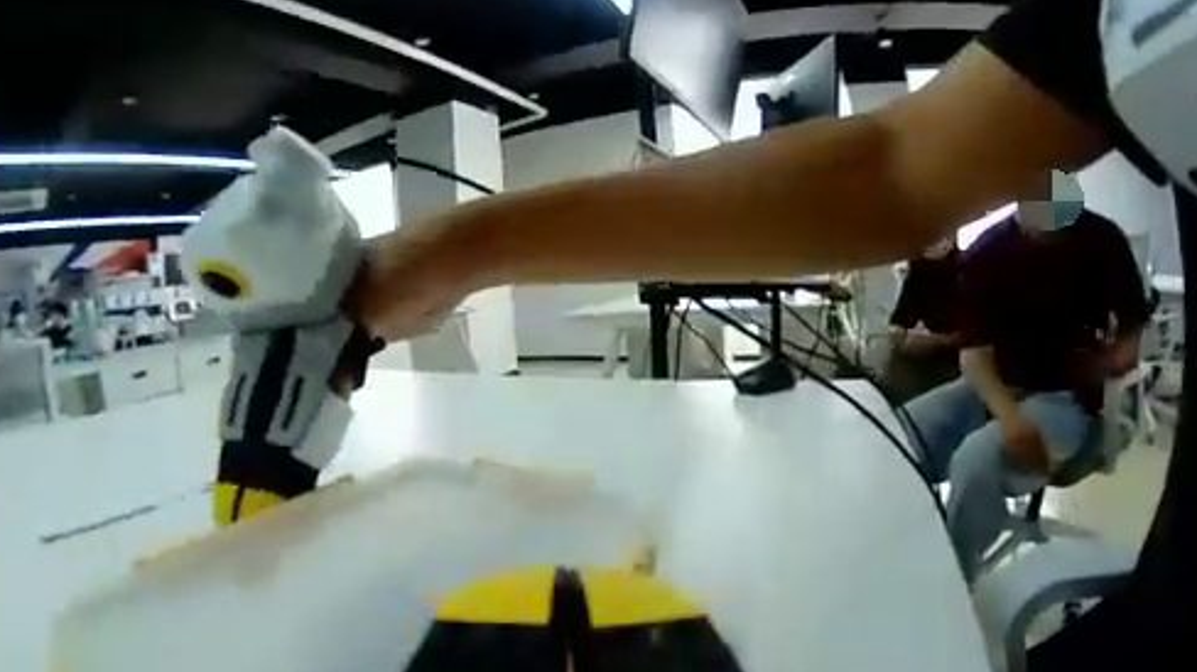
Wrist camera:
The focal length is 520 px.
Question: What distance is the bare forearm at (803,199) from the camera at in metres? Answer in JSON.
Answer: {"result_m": 0.228}

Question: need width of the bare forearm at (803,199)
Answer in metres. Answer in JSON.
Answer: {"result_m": 0.063}

